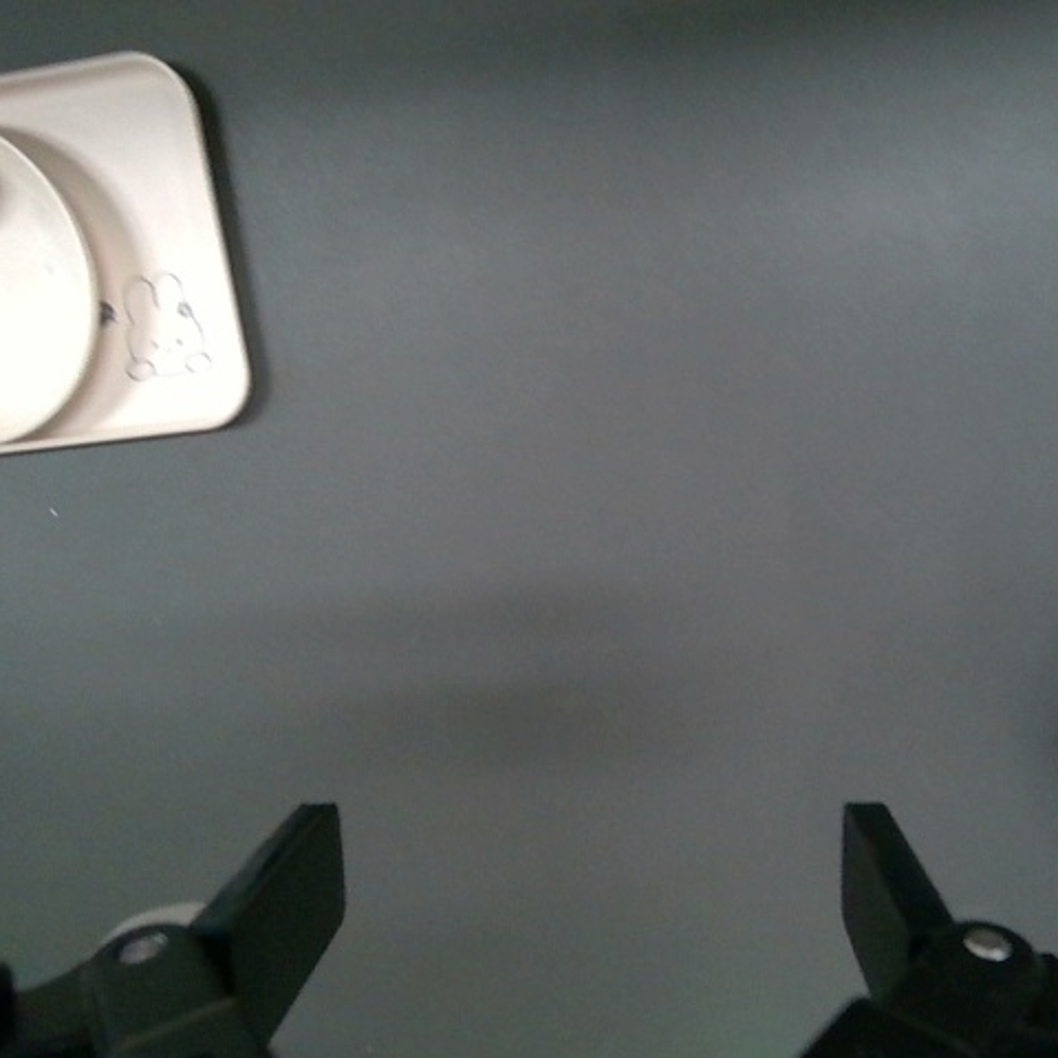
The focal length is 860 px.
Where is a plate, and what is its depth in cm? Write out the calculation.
Location: (12, 276)
Edges: (9, 144), (9, 439)
Size in the image = 439 - 144 = 295 px
Real size ≈ 18.6 cm
Depth = focal length * real size / size in the image = 860 * 18.6 / 295 = 54.2 cm
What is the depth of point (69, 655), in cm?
60.3
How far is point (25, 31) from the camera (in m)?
0.517
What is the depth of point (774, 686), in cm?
54.4
